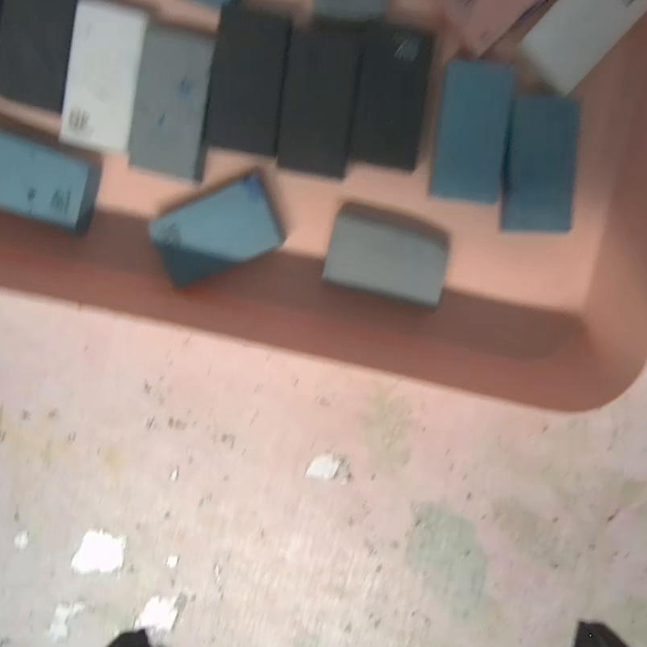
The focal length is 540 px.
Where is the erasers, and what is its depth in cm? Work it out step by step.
Position in the image: (246, 92)
Edge pixels: (211, 69), (283, 80)
Size in the image = √((283 − 211)² + (80 − 69)²) = 73 px
Real size ≈ 2.6 cm
Distance from the camera = focal length × real size ÷ size in the image = 540 × 2.6 ÷ 73 = 19.2 cm
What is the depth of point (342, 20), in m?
0.191
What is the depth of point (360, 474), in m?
0.226
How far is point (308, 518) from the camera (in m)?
0.228
